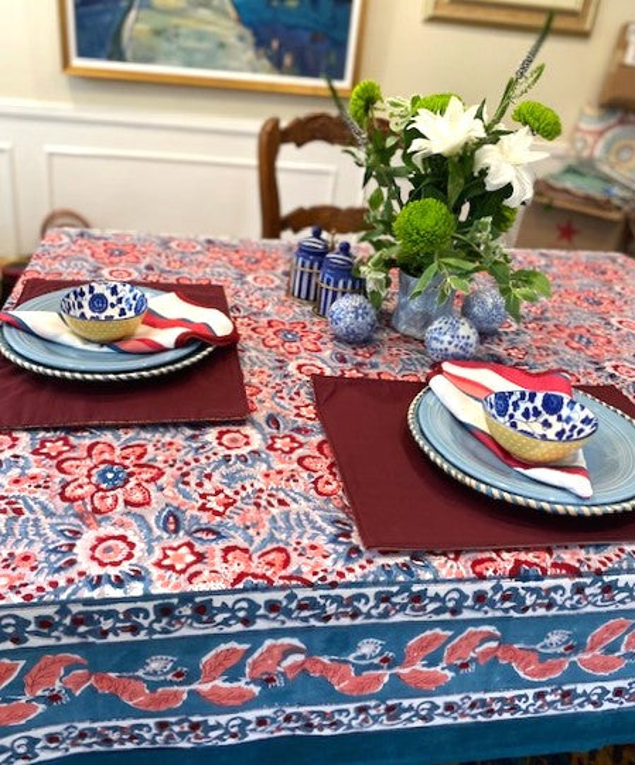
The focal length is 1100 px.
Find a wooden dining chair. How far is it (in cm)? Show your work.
Location: (270, 183)
Edge pixels: (294, 119), (307, 226)
Size in the image = √((307 - 294)² + (226 - 119)²) = 108 px
Real size ≈ 21.0 cm
Depth = focal length · real size / size in the image = 1100 · 21.0 / 108 = 213.9 cm
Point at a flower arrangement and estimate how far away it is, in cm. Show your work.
Location: (447, 183)
Edge pixels: (441, 299), (549, 16)
Size in the image = √((549 - 441)² + (299 - 16)²) = 303 px
Real size ≈ 41.8 cm
Depth = focal length · real size / size in the image = 1100 · 41.8 / 303 = 151.7 cm
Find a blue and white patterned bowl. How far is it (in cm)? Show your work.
Location: (538, 423)
Edge pixels: (485, 415), (593, 433)
Size in the image = √((593 - 485)² + (433 - 415)²) = 109 px
Real size ≈ 13.1 cm
Depth = focal length · real size / size in the image = 1100 · 13.1 / 109 = 132.2 cm
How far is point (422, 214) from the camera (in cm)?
144.7
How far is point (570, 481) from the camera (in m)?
1.253
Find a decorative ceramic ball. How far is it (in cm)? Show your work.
Location: (451, 338)
Edge pixels: (426, 340), (477, 337)
Size in the image = √((477 - 426)² + (340 - 337)²) = 51 px
Real size ≈ 7.1 cm
Depth = focal length · real size / size in the image = 1100 · 7.1 / 51 = 153.1 cm
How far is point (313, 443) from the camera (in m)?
1.349
